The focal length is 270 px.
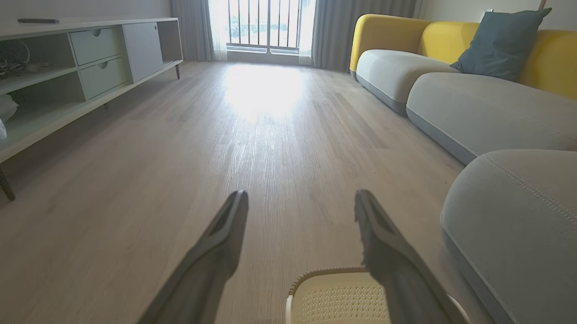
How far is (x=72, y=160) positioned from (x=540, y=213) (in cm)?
152.4

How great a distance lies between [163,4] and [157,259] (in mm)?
2981

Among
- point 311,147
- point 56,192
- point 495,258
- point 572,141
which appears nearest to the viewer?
point 495,258

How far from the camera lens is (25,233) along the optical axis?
784 millimetres

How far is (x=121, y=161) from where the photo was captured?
1.159m

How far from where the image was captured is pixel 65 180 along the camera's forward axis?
3.368 ft

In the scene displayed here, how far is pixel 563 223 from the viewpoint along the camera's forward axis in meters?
0.403

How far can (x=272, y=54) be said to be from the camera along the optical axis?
353.1 centimetres

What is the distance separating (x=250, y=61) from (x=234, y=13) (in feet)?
1.870

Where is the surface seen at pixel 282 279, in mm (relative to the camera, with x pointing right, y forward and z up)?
(-14, 678, -296)

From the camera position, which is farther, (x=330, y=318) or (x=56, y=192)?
(x=56, y=192)

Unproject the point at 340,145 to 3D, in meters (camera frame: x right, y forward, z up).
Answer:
(0.273, 1.410, 0.088)

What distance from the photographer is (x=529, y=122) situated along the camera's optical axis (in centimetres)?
88.1

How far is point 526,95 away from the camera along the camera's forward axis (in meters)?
1.119

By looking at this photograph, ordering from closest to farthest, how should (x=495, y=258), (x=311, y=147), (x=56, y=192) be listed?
(x=495, y=258), (x=56, y=192), (x=311, y=147)

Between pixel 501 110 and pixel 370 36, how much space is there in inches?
76.18

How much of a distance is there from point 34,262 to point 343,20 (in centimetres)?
354.3

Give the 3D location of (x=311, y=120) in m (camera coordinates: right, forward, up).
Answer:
(0.143, 1.712, 0.264)

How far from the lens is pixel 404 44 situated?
2.589m

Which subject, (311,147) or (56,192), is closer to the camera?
(56,192)

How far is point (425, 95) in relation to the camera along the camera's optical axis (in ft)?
5.048

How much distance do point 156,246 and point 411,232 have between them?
0.758 metres

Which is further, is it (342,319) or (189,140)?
(189,140)
